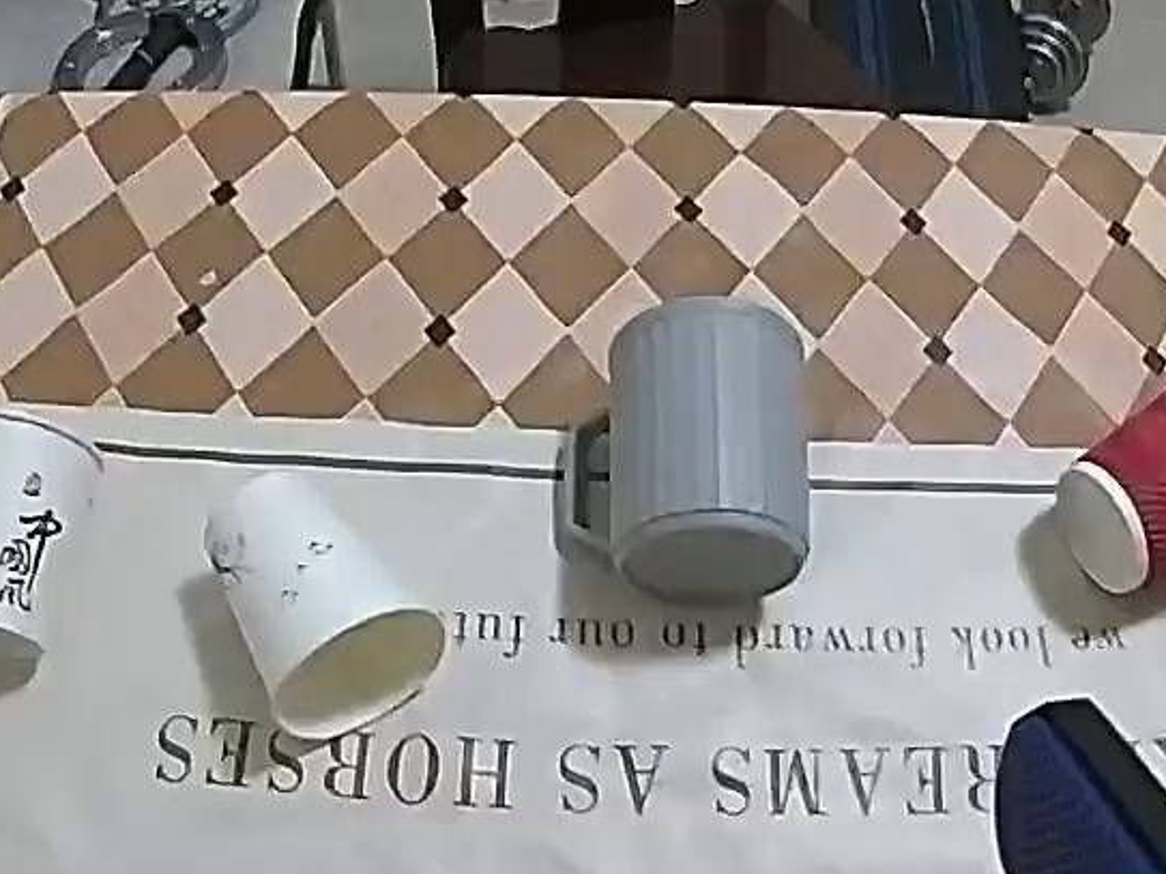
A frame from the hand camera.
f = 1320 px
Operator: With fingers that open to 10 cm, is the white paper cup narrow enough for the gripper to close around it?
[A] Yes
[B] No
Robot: A
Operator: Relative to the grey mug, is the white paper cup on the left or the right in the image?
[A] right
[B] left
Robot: B
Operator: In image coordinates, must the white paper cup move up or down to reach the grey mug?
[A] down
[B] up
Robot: B
